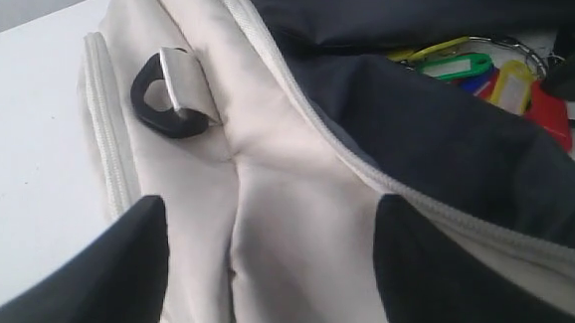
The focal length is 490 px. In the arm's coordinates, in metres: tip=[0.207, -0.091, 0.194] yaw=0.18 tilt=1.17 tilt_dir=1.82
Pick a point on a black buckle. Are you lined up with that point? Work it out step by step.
Black buckle: at (168, 93)
Going straight down, the gripper lands at: (286, 283)
Gap right in the picture ≈ -0.046 m
Gap up in the picture ≈ 0.083 m
Picture right, in the arm's axes = (cos(yaw), sin(yaw)) = (cos(0.18), sin(0.18)) = (0.984, 0.179)
Picture up, in the arm's axes = (-sin(yaw), cos(yaw)) = (-0.179, 0.984)
Move = gap right × picture right + gap up × picture up = -0.046 × (0.984, 0.179) + 0.083 × (-0.179, 0.984) = (-0.060, 0.073) m
New position = tip + move = (0.207, -0.091) + (-0.060, 0.073) = (0.147, -0.018) m
Distance to move = √((-0.060)² + 0.073²) = 0.094 m
Lined up (within 0.02 m)? 0.094 ≥ 0.02, so no
